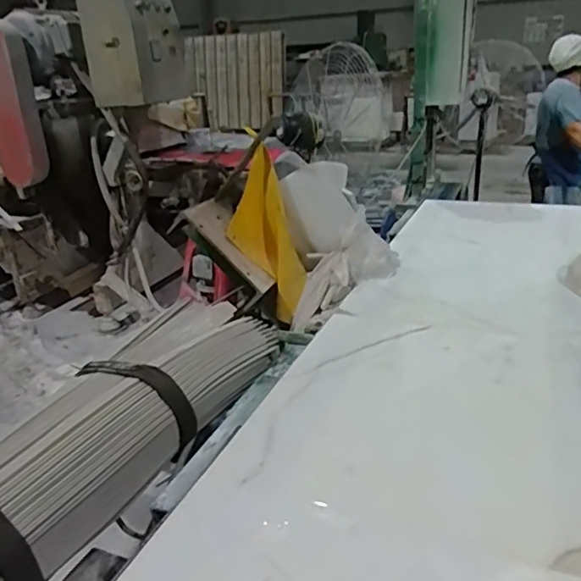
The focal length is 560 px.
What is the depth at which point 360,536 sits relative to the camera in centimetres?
69.9

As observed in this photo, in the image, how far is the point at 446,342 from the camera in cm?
119.3

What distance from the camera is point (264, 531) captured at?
28.35 inches

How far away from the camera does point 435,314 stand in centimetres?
132.1

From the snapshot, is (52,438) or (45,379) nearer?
(52,438)

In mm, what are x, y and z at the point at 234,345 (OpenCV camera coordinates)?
(-125, 122, 1257)

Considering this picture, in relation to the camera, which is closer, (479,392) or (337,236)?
(479,392)

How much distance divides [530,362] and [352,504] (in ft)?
1.768

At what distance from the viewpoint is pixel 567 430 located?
0.914 m

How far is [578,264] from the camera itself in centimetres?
142.2

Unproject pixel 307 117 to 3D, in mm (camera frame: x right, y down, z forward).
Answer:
(72, -717, 2338)

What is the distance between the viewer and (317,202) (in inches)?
60.12

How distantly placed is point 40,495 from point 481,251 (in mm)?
1319

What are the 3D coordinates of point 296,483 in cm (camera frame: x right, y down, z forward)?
(0.9, 27.3, 80.0)

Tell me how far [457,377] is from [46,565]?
2.565 feet

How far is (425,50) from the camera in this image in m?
2.387

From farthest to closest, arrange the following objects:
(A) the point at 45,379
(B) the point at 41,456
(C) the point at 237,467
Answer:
1. (A) the point at 45,379
2. (B) the point at 41,456
3. (C) the point at 237,467

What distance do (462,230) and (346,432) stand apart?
1.132m

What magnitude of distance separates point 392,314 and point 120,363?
615mm

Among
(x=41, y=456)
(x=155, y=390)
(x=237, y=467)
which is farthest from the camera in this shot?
(x=155, y=390)

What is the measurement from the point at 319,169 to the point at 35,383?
1.658m

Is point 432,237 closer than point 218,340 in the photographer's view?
No

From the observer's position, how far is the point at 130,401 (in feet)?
3.520
